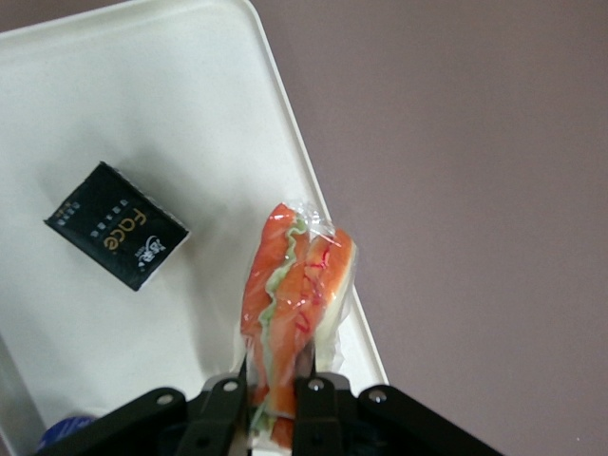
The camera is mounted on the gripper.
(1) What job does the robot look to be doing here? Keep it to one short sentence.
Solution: The gripper seems to be picking up or placing a wrapped item at the edge of a white tray.
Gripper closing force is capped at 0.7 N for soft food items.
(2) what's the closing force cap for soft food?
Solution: 0.7 N
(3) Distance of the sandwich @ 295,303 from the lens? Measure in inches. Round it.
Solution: 6 inches
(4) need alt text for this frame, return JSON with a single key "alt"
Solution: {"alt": "Black gripper at a plastic-wrapped sandwich on the edge of a white tray, with a small black packet nearby"}
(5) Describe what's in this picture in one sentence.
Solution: A black gripper reaches in from the bottom towards a clear-wrapped sandwich at the edge of a white tray, which also holds a black packet marked "Face" and a partly hidden blue item, all on a plain brownish-grey surface.
